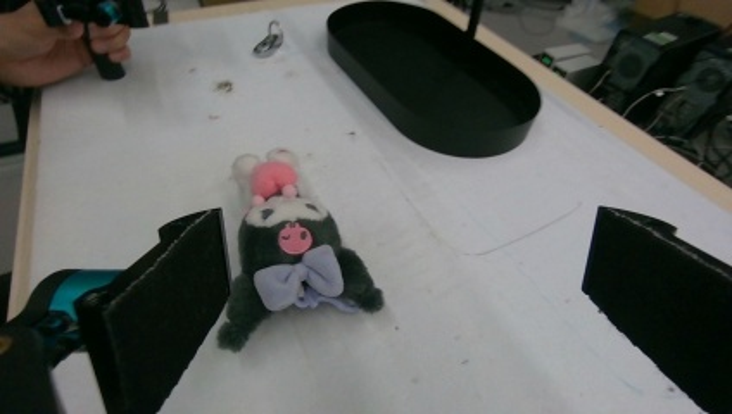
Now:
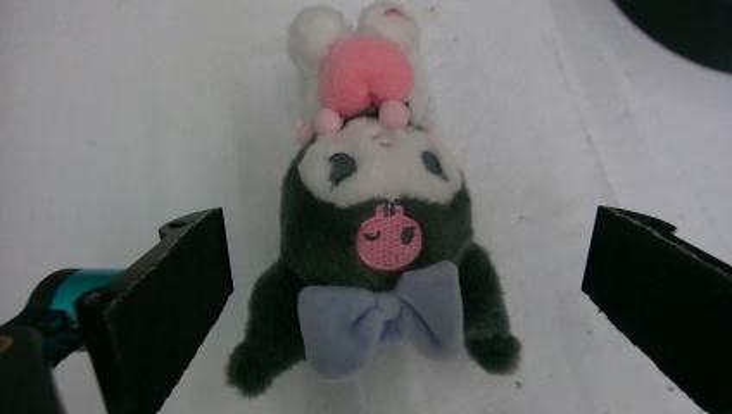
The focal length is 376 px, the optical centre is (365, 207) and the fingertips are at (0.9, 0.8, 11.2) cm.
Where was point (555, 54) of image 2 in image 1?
[380, 164]
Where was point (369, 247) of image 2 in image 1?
[285, 242]
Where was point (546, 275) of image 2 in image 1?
[399, 268]
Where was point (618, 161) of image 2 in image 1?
[425, 206]
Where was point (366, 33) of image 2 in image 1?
[271, 161]
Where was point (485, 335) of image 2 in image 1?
[360, 288]
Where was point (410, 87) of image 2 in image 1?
[295, 178]
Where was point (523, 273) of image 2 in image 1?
[386, 270]
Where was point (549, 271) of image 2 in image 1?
[400, 266]
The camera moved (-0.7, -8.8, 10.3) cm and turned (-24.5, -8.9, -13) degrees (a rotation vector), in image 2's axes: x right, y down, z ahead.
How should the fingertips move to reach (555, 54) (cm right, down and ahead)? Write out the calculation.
Match in image 1: (380, 164)
Lens distortion: small
Corrected for the turn = (380, 164) rotated by (24.5, 8.9, 13) degrees = (479, -8)
Shift in x = 479 - 555 = -76 px
Pixels from centre = 479 - 365 = 114 px
Depth = (focal length * move right - pixels from centre * move ahead) / shift = (376 * (-0.7) - 114 * 10.3) / (-76) = (-263.2 - 1174.2) / (-76) = -1437.4 / (-76) = 18.9 cm
Right of the camera ≈ 9.7 cm
Down from the camera ≈ -7.8 cm
Offset = (right, down, depth) - fingertips = (9.7, -7.8, 18.9) - (0.9, 0.8, 11.2) = (8.8, -8.6, 7.7) cm
Would closing now pinch that exact spot? no
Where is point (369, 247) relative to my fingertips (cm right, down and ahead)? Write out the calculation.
Match in image 1: (285, 242)
Lens distortion: small
Corrected for the turn = (285, 242) rotated by (24.5, 8.9, 13) degrees = (355, 65)
Shift in y = 65 - 247 = -182 px
Pixels from centre = 65 - 207 = -142 px
Depth = (focal length * move down - pixels from centre * move ahead) / shift = (376 * (-8.8) - (-142) * 10.3) / (-182) = (-3308.8 - (-1462.6)) / (-182) = -1846.2 / (-182) = 10.1 cm
Right of the camera = (x - centre x) * depth / focal length = (369 - 365) * 10.1 / 376 = 0.1 cm
Down from the camera = (y - centre y) * depth / focal length = (247 - 207) * 10.1 / 376 = 1.1 cm
Offset = (right, down, depth) - fingertips = (0.1, 1.1, 10.1) - (0.9, 0.8, 11.2) = (-0.8, 0.3, -1.1) cm
Would closing now pinch that exact spot? yes
